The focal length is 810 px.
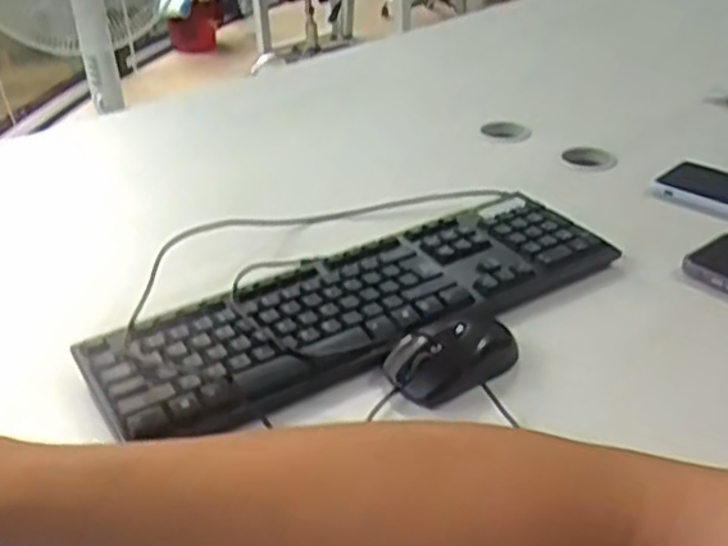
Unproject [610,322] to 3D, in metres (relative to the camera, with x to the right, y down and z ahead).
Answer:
(0.210, 0.042, 0.684)

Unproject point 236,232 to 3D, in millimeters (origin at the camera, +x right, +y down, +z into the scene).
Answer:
(-120, -38, 757)

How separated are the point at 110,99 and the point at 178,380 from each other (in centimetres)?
134.5

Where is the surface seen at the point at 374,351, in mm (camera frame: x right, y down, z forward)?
(8, 57, 588)

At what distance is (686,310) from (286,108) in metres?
0.97

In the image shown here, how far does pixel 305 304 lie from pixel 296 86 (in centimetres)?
87.1

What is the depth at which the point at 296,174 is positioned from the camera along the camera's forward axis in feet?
5.08

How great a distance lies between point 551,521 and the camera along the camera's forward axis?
0.28m

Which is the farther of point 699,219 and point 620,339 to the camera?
point 699,219

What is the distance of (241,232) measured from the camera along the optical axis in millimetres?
757

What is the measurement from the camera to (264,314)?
0.62 m

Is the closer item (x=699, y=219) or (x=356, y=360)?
(x=356, y=360)

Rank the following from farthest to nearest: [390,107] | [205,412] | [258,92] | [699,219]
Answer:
[258,92] → [390,107] → [699,219] → [205,412]

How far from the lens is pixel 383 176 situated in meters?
1.41

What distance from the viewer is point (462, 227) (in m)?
0.73

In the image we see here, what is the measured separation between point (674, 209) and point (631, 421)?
0.773 ft

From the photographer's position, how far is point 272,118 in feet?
5.02

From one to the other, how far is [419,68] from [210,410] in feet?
2.54

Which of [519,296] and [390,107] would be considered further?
[390,107]

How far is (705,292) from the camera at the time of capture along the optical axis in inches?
26.19

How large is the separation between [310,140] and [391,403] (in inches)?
38.38

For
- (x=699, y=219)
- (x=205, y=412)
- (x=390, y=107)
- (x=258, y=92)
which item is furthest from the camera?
(x=258, y=92)

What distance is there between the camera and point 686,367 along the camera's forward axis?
675 millimetres
